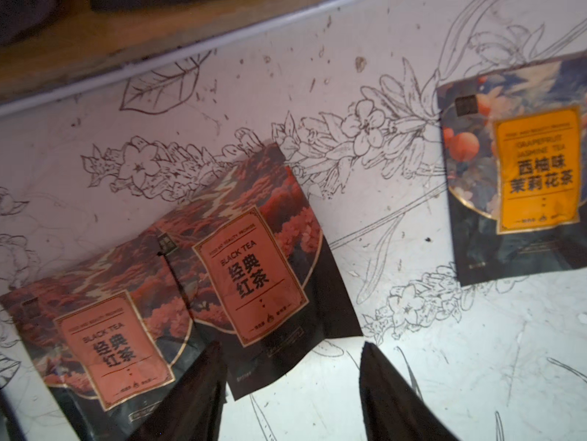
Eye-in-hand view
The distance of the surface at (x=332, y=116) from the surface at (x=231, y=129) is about 5 centimetres.
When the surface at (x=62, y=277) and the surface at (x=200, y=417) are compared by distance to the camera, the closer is the surface at (x=200, y=417).
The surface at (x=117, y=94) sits 11 centimetres from the camera.
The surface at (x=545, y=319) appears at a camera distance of 12 centimetres.
